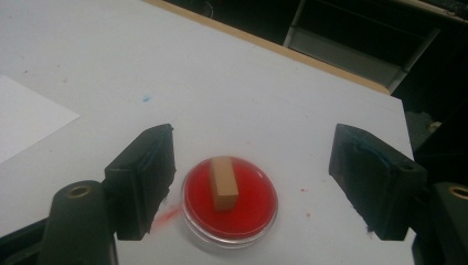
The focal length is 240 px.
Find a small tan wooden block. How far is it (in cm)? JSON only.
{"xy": [223, 183], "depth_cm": 17.0}
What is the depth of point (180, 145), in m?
0.240
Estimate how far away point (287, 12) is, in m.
1.516
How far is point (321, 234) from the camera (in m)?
0.202
